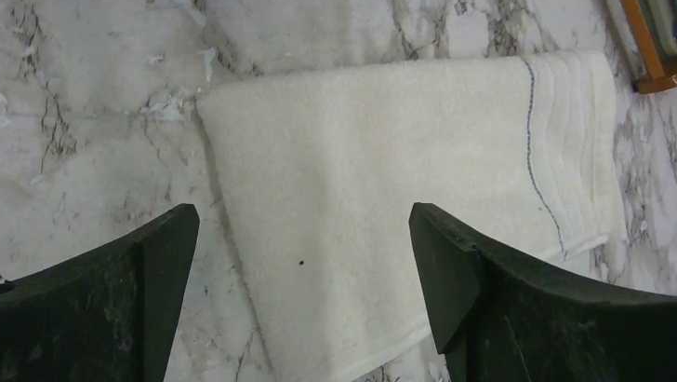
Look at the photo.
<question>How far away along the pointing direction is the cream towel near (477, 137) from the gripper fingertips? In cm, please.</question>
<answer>About 9.2 cm</answer>
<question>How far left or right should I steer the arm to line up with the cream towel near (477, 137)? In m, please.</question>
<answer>0.106 m right</answer>
